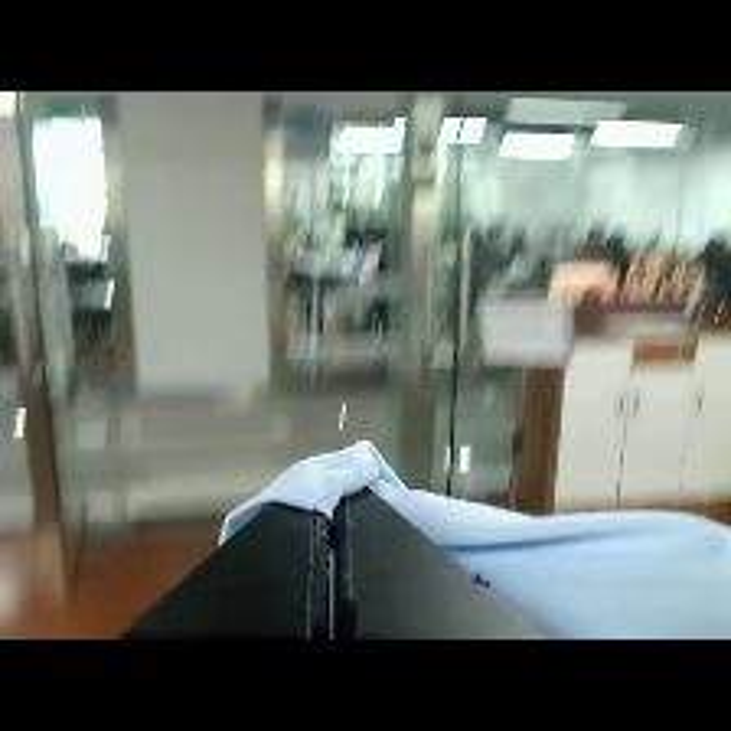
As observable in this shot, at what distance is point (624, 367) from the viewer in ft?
7.264

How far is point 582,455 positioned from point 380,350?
661 mm

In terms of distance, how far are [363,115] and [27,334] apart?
101.9 cm

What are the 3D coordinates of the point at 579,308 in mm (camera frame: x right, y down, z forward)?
(675, -197, 2216)

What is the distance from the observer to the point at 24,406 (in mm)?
1898

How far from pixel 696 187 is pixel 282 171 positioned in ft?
3.929

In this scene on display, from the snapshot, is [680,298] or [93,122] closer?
[93,122]

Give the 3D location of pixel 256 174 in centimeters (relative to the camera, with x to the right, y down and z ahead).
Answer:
(-22.0, -53.4, 205.6)

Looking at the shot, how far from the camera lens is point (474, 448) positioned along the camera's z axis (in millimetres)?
2191

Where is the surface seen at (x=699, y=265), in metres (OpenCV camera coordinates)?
(1.046, -0.326, 2.279)

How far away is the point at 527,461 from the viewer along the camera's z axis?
86.80 inches

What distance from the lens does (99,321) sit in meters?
2.061

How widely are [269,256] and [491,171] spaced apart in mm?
649

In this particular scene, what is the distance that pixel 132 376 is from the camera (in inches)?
83.17

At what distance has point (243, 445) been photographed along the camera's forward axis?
2210 millimetres

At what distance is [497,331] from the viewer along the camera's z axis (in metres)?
1.924

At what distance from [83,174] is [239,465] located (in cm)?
87.7

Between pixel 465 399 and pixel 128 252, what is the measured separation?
0.977 metres

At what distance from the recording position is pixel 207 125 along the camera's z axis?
2.009 m
